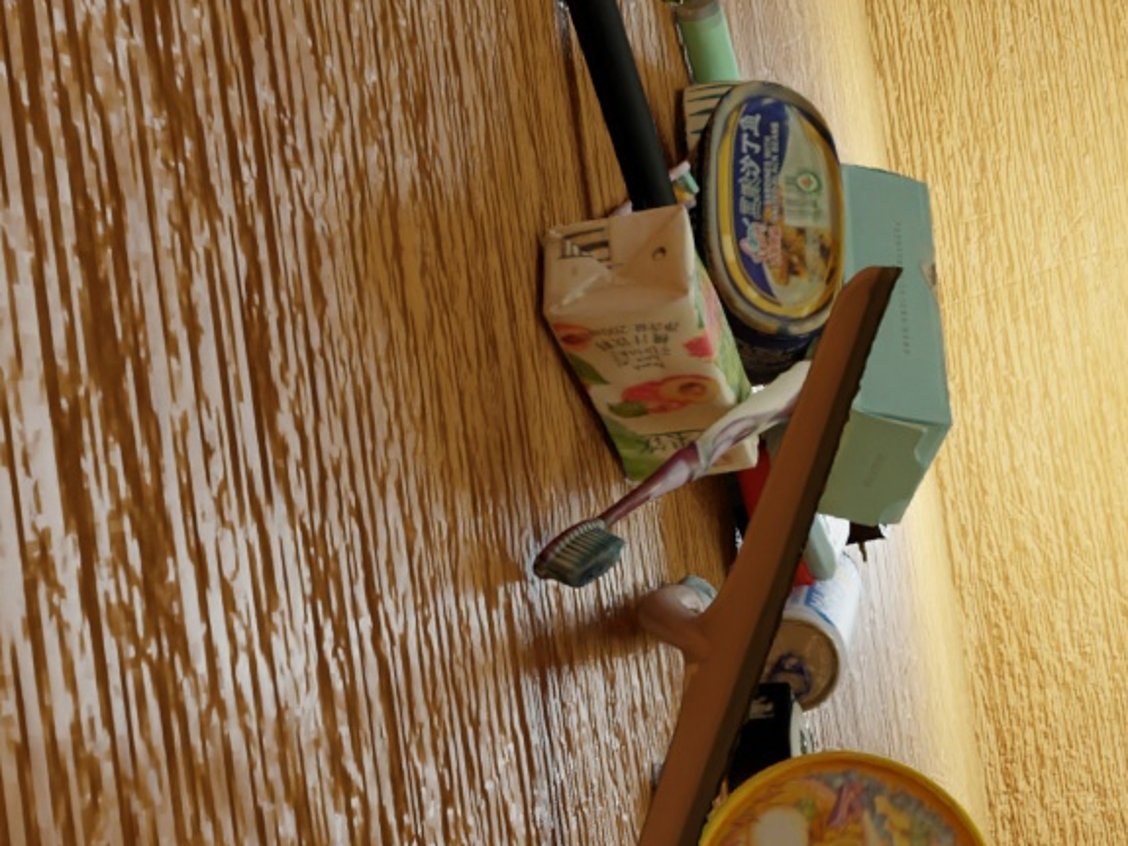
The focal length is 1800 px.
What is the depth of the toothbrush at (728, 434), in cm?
61.8
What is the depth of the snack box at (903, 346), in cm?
86.7
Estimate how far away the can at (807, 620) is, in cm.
91.6
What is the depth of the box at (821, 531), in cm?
95.2
